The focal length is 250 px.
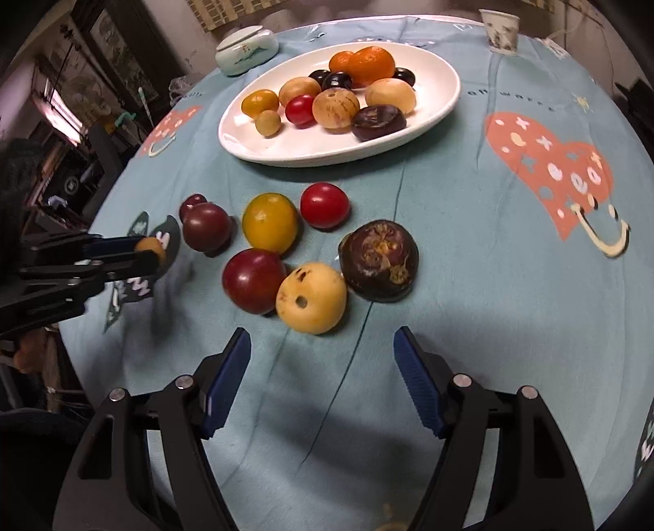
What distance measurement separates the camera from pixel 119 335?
0.630 feet

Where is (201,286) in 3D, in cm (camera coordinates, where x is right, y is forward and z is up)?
(-9.6, 18.1, -1.5)

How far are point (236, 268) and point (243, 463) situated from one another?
126 millimetres

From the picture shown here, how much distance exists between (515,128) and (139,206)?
1.470ft

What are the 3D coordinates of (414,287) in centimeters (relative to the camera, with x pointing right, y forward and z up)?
(5.2, 13.8, -1.2)

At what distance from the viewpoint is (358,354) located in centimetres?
13.2

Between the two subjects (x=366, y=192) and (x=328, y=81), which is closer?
(x=366, y=192)

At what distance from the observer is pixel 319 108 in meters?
0.182

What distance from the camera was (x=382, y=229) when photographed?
0.441ft

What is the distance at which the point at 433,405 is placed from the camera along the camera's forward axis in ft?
0.223

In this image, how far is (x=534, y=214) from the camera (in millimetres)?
127

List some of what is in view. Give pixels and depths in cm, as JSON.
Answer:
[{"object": "pale spotted fruit", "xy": [310, 296], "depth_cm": 11.9}]

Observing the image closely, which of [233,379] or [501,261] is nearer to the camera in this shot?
[233,379]

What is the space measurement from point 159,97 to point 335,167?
5.458 feet

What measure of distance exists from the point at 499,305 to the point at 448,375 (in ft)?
0.230

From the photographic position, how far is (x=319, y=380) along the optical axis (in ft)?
0.431

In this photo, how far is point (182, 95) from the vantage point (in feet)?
2.761

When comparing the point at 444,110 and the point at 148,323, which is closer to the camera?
the point at 444,110
